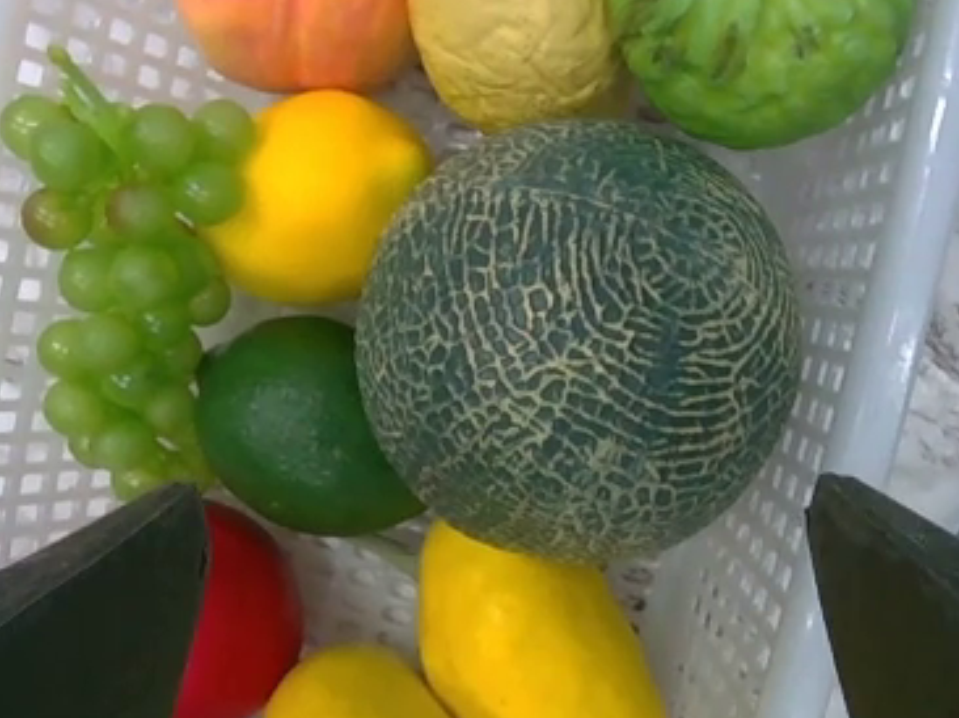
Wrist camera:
(1) If the image were rotated by two quarter turns, would the lemon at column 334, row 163 sit on the left or right?
Options: left | right
Solution: right
(2) Coming at the lemon from the side nearest the gripper: is that from the right or left in the image?
Options: left | right
Solution: right
